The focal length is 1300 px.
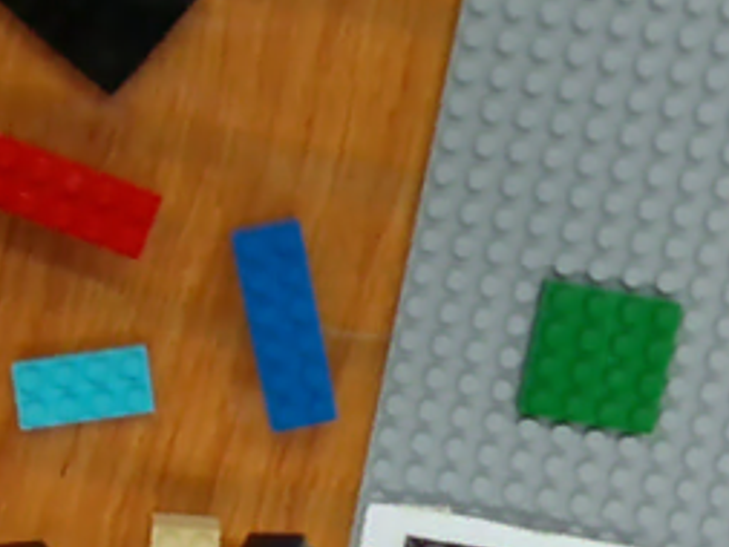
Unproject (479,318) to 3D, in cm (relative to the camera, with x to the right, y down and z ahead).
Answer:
(2.6, 1.0, 31.2)

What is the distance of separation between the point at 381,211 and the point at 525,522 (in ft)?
0.27

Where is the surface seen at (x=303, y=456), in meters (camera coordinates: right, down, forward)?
(-0.014, 0.044, 0.314)

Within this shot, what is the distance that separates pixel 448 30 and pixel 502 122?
25 millimetres

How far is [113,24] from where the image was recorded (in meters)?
0.29

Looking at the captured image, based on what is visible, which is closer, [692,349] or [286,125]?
[286,125]

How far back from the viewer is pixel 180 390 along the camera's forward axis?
0.31 meters

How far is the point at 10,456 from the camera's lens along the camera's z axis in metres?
0.30

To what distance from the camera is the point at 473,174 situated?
306 mm

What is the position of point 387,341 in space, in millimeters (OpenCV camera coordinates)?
(5, 16, 313)

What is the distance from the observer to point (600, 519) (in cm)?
32.8

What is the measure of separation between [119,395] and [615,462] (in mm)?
119

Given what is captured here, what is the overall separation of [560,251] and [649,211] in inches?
0.86

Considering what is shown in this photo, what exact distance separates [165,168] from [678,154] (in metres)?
0.12

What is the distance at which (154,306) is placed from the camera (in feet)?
0.99

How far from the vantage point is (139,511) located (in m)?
0.31

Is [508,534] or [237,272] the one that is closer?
[237,272]

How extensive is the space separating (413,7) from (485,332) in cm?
7.8

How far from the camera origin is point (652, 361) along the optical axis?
0.32 m

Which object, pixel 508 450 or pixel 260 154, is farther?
pixel 508 450

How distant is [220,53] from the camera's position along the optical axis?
0.967 feet
